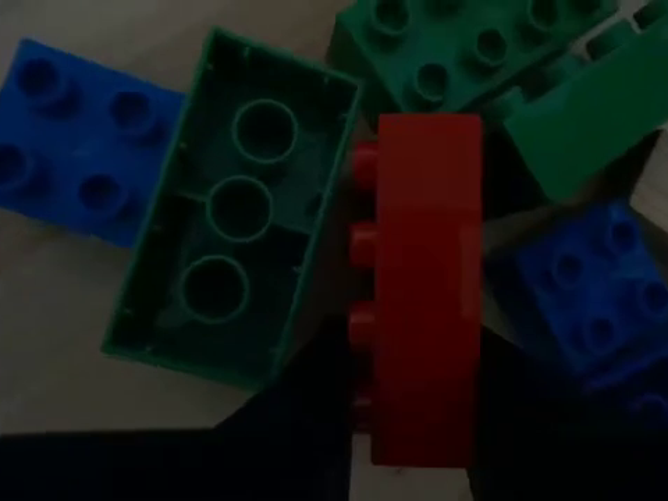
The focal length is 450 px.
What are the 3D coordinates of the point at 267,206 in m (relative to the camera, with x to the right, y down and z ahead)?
(-0.013, -0.008, 0.088)

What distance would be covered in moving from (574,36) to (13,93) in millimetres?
117

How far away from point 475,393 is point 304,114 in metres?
0.064

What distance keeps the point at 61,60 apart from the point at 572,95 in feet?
0.326

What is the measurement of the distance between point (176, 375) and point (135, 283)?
32mm

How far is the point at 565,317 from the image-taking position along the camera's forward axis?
98 mm

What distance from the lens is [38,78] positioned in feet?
0.284

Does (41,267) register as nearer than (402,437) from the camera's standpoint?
No

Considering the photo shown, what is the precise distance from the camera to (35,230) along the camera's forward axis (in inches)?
4.07

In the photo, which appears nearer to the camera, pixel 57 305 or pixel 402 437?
pixel 402 437

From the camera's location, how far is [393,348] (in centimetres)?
8.2

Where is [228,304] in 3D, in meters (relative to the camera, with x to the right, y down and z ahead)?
(-0.020, 0.010, 0.088)

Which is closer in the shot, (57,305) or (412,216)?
(412,216)

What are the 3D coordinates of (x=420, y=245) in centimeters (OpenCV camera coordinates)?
(1.6, -0.1, 8.2)

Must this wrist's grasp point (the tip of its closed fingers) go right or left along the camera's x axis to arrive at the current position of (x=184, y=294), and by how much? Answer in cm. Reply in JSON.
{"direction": "left", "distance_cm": 4.4}

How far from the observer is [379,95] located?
0.100 m

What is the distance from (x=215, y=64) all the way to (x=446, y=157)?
0.049m

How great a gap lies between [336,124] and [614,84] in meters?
0.059

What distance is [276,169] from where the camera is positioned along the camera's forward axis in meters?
0.089

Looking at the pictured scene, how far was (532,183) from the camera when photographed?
88mm

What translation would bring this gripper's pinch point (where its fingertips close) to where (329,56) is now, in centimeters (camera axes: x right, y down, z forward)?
(-1.8, -6.7, 0.1)

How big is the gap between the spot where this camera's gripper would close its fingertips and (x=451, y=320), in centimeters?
2.9

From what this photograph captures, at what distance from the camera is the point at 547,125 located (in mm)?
88

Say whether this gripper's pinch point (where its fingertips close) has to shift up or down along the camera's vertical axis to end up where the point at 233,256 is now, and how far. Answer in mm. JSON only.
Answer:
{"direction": "up", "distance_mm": 19}

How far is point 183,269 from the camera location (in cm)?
9.1
